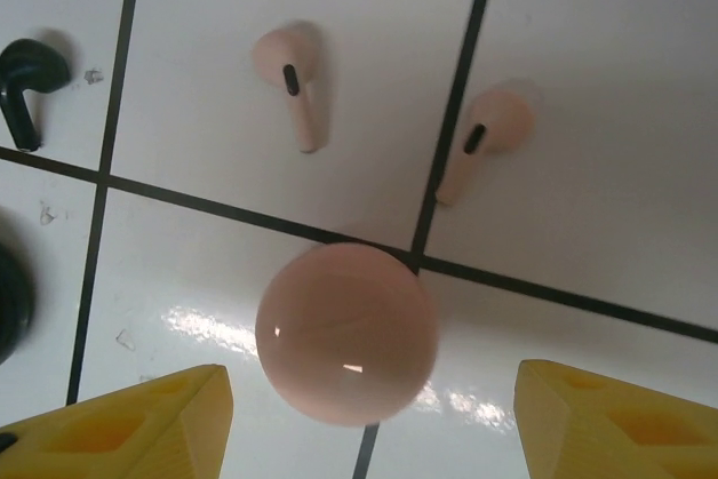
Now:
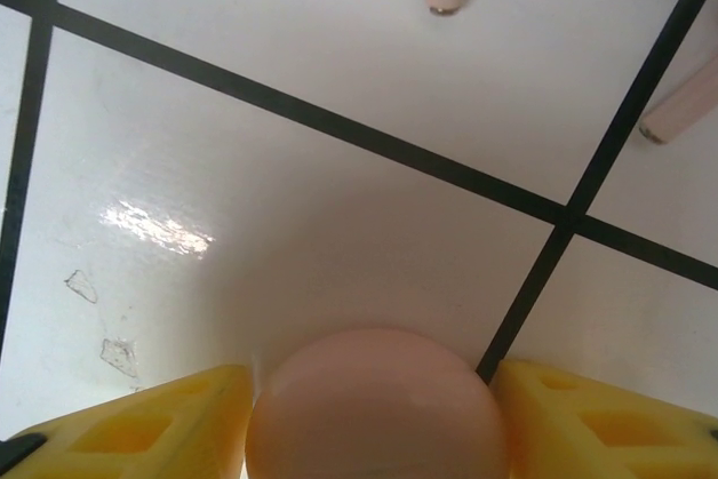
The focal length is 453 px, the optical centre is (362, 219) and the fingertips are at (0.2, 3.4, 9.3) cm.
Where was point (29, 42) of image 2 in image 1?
[95, 198]
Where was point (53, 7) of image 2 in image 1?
[107, 177]
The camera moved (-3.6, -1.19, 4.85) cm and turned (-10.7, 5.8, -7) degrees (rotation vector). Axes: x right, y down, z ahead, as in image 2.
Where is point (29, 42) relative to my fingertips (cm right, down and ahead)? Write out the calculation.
In image 1: (95, 198)
Lens distortion: small
Without the rotation = (95, 198) rotated by (10.7, -5.8, 7) degrees = (29, 68)
Disparity in y = 68 - 42 = 26 px
Pixels from centre = 68 - 219 = -151 px
Depth = (focal length · move down - pixels from centre · move ahead) / disparity = (453 · (-1.19) - (-151) · 4.85) / 26 = (-539.07 - (-732.35)) / 26 = 193.28 / 26 = 7.4 cm
Right of the camera = (x - centre x) · depth / focal length = (29 - 362) · 7.4 / 453 = -5.4 cm
Down from the camera = (y - centre y) · depth / focal length = (42 - 219) · 7.4 / 453 = -2.9 cm
From the fingertips = (right, down, depth) - fingertips = (-5.4, -2.9, 7.4) - (0.2, 3.4, 9.3) = (-5.6, -6.3, -1.9) cm
Between the fingers? no
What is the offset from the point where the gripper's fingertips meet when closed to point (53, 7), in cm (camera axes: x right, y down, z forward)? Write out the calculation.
In image 1: (107, 177)
Lens distortion: small
Without the rotation = (107, 177) rotated by (10.7, -5.8, 7) degrees = (43, 45)
Disparity in y = 45 - 7 = 38 px
Pixels from centre = 45 - 219 = -174 px
Depth = (focal length · move down - pixels from centre · move ahead) / disparity = (453 · (-1.19) - (-174) · 4.85) / 38 = (-539.07 - (-843.9)) / 38 = 304.83 / 38 = 8.0 cm
Right of the camera = (x - centre x) · depth / focal length = (53 - 362) · 8.0 / 453 = -5.5 cm
Down from the camera = (y - centre y) · depth / focal length = (7 - 219) · 8.0 / 453 = -3.7 cm
From the fingertips = (right, down, depth) - fingertips = (-5.5, -3.7, 8.0) - (0.2, 3.4, 9.3) = (-5.7, -7.1, -1.3) cm
Between the fingers? no
